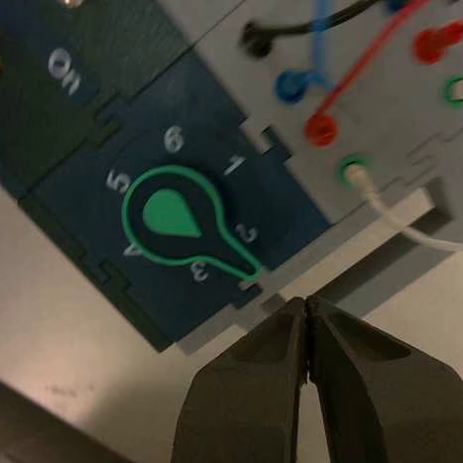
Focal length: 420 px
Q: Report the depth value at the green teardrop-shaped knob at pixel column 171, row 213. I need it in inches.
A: 6.8
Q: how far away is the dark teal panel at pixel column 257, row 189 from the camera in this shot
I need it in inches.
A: 7.6
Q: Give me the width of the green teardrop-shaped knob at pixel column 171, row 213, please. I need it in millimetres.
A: 19
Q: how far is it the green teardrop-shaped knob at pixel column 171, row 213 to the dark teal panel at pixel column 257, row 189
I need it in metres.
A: 0.041
